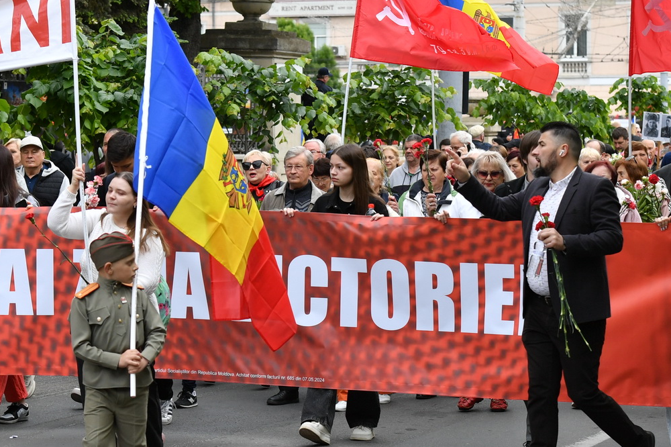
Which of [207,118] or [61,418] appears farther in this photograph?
[61,418]

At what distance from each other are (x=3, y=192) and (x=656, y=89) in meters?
27.6

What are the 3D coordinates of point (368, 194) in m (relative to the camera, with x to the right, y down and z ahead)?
(0.22, -0.19, 10.71)

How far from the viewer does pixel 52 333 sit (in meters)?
10.7

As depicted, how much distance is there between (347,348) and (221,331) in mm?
876

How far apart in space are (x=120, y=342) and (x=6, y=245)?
3752mm

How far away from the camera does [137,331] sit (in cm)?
750

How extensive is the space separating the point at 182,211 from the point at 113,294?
81 centimetres

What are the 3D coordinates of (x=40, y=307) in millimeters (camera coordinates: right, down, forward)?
(-1984, 561, 10765)

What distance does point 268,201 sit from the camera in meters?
12.7

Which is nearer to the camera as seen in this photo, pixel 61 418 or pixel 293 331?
pixel 293 331

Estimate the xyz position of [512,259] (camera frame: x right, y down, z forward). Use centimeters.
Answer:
(112, 23, 1023)

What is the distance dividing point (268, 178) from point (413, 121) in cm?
750

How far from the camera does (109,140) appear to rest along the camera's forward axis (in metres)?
9.97

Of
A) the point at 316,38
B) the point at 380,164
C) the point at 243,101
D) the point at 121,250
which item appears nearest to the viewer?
the point at 121,250

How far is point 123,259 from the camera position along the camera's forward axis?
7473mm

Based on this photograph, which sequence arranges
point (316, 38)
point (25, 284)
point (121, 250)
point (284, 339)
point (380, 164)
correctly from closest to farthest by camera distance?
point (121, 250)
point (284, 339)
point (25, 284)
point (380, 164)
point (316, 38)

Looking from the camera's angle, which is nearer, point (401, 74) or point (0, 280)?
point (0, 280)

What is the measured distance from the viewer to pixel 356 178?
10.7 m

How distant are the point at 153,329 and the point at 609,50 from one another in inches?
2735

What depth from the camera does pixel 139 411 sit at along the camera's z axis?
24.5 ft

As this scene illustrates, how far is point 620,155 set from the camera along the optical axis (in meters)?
15.0

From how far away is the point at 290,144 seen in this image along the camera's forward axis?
23188 millimetres
